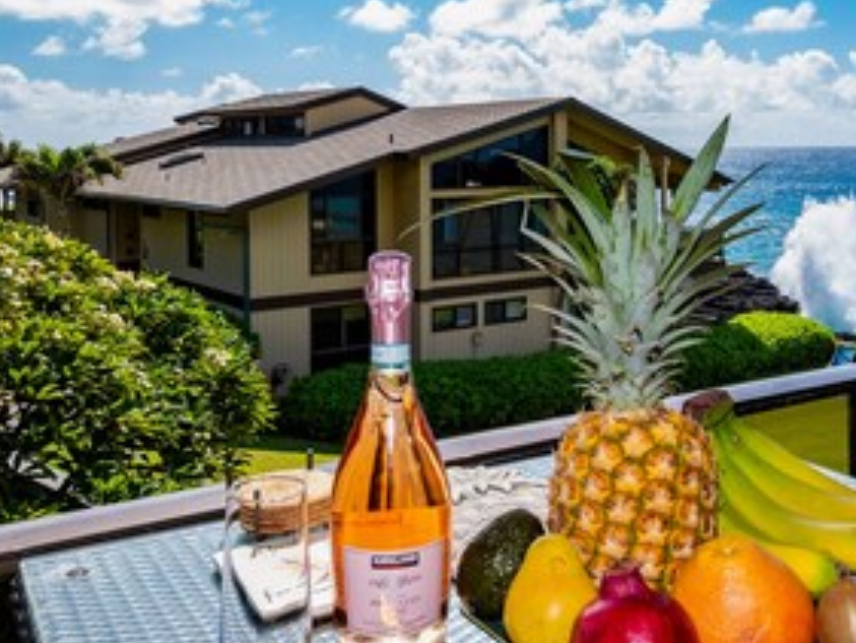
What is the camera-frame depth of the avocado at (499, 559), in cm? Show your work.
Edges: (523, 508), (472, 617)
True span across the view ≈ 12.4 cm
Apparent span = √((523 - 472)² + (617 - 508)²) = 120 px
Focal length ≈ 950 px
Depth = focal length · true span / apparent span = 950 · 12.4 / 120 = 98.2 cm
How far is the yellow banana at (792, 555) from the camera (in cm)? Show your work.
Edges: (721, 507), (832, 583)
True span across the view ≈ 12.4 cm
Apparent span = √((832 - 721)² + (583 - 507)²) = 135 px
Depth = focal length · true span / apparent span = 950 · 12.4 / 135 = 87.3 cm
